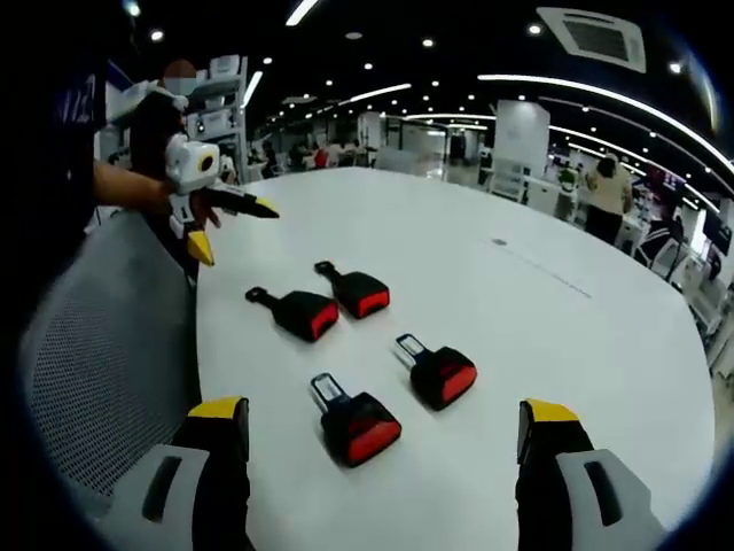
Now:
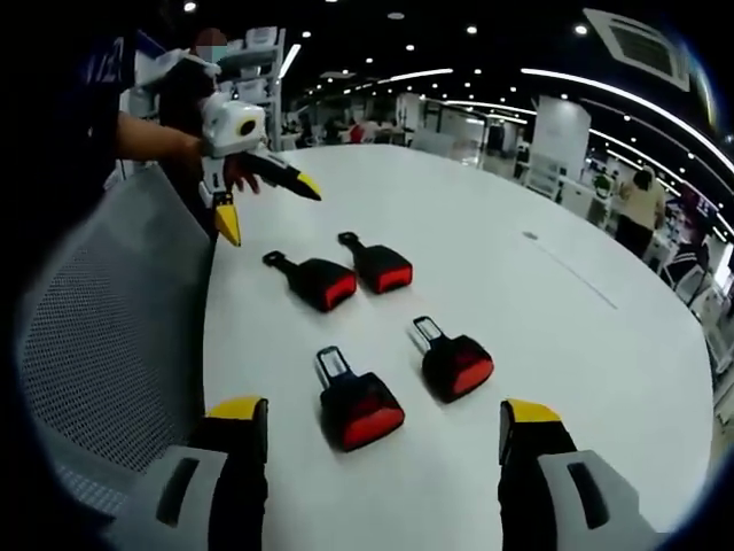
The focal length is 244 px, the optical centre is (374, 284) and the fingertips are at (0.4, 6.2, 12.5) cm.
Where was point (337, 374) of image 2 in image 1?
[333, 398]
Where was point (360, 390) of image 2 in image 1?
[356, 410]
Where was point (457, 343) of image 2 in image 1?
[440, 355]
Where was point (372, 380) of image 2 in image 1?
[366, 399]
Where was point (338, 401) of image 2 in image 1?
[338, 422]
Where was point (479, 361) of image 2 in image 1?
[463, 368]
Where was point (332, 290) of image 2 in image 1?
[316, 321]
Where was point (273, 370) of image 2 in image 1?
[271, 400]
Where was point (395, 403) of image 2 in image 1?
[390, 417]
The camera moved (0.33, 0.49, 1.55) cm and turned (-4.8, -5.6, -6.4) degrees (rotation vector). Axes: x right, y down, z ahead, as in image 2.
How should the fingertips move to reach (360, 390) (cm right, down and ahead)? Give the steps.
Same point in image 1: (356, 410)
Lens distortion: small
With the camera's turn undone = (356, 410) rotated by (4.8, 5.6, 6.4) degrees = (368, 383)
Disparity in x = 368 - 360 = 8 px, too small to triangulate
Depth ≈ 16.0 cm
Right of the camera ≈ -1.0 cm
Down from the camera ≈ 7.5 cm
Offset = (right, down, depth) - fingertips = (-1.0, 7.5, 16.0) - (0.4, 6.2, 12.5) = (-1.4, 1.3, 3.5) cm
Between the fingers? no
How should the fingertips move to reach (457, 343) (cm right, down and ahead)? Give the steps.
Same point in image 1: (440, 355)
Lens distortion: small
With the camera's turn undone = (440, 355) rotated by (4.8, 5.6, 6.4) degrees = (457, 343)
Disparity in x = 457 - 457 = 0 px, too small to triangulate
Depth ≈ 19.6 cm
Right of the camera ≈ 7.0 cm
Down from the camera ≈ 5.1 cm
Offset = (right, down, depth) - fingertips = (7.0, 5.1, 19.6) - (0.4, 6.2, 12.5) = (6.6, -1.1, 7.1) cm
Between the fingers? no
